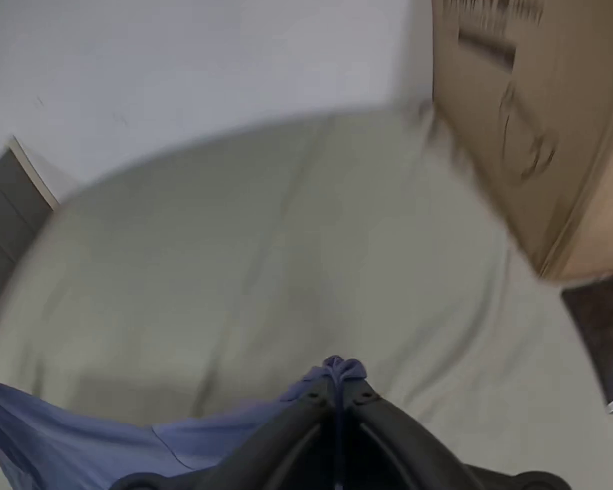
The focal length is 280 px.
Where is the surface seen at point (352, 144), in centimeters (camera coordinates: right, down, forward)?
(9.4, -21.5, 57.4)

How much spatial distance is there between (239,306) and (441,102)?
0.623 metres

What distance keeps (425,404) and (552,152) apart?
0.976ft

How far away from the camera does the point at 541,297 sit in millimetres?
257

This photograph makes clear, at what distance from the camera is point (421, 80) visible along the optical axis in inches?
25.40

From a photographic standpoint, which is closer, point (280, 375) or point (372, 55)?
point (280, 375)

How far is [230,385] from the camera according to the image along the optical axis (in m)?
0.277

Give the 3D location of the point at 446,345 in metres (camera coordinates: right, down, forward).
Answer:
(0.143, 0.102, 0.254)

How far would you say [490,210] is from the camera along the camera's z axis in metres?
0.369

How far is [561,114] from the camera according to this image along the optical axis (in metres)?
0.189

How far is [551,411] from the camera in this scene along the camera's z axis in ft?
0.560

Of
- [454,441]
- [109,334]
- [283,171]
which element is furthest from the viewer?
[283,171]

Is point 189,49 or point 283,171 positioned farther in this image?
point 189,49

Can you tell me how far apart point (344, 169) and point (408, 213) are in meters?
0.167

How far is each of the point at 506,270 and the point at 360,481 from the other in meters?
0.327

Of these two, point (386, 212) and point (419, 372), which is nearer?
point (419, 372)

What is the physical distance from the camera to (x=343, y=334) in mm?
292

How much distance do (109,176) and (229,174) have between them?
657 mm

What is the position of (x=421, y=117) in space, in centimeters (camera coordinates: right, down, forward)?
(27.9, -32.3, 62.3)

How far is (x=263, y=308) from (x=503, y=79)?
0.448 m

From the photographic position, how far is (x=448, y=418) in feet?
0.671

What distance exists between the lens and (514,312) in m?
0.255

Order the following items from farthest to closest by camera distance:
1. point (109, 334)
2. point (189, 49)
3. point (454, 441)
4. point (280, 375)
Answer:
1. point (189, 49)
2. point (109, 334)
3. point (280, 375)
4. point (454, 441)
